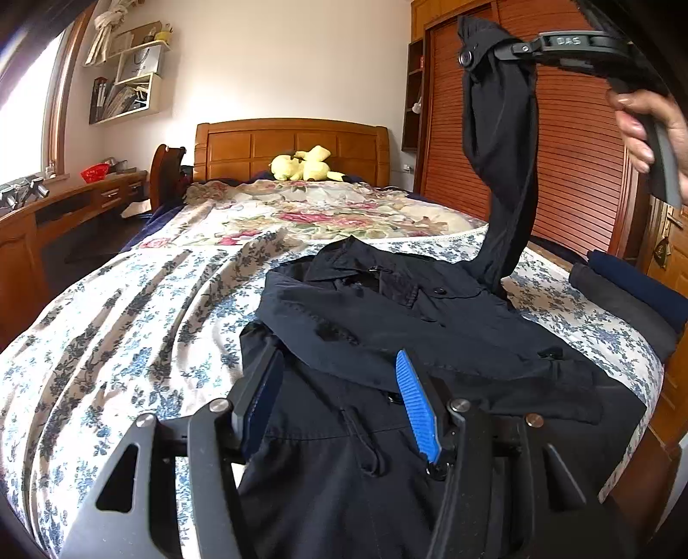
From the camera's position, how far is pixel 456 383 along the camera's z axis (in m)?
0.26

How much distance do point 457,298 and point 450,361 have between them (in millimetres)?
186

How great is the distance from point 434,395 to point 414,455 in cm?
14.3

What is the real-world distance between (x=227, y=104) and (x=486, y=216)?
186.0 centimetres

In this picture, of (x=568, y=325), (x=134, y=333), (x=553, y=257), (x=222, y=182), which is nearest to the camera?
(x=134, y=333)

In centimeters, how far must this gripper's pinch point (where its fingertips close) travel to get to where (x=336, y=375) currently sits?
15.7

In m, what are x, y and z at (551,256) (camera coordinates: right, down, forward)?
(0.680, -0.097, 0.657)

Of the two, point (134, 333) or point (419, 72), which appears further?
point (419, 72)

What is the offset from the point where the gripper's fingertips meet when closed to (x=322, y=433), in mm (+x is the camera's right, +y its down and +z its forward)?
(-17, 92, 71)

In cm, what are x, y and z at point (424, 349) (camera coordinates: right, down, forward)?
(10.6, 8.2, 32.4)

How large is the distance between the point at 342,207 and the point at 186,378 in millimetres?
1134

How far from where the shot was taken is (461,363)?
299mm

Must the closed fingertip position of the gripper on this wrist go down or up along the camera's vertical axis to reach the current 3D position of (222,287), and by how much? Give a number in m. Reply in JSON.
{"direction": "up", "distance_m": 0.033}

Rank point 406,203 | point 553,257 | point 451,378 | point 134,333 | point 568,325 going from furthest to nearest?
point 406,203 > point 553,257 > point 568,325 > point 134,333 > point 451,378

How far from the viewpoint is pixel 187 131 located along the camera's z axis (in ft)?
4.73

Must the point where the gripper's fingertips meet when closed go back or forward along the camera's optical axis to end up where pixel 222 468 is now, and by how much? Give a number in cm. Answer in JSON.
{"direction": "back", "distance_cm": 8.2}

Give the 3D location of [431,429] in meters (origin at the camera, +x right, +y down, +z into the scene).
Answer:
(0.027, 0.043, 0.068)

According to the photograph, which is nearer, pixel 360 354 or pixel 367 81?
pixel 360 354

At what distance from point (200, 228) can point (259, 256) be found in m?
0.39

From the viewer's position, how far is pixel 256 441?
0.07 meters

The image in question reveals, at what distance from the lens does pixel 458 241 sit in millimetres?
794

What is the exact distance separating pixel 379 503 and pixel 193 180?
6.384 feet

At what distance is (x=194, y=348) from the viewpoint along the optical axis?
301 millimetres

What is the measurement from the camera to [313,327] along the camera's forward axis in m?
0.31

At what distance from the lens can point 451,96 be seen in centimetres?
122.6

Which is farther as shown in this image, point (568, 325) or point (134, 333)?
point (568, 325)

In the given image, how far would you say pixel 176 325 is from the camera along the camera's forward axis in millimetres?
325
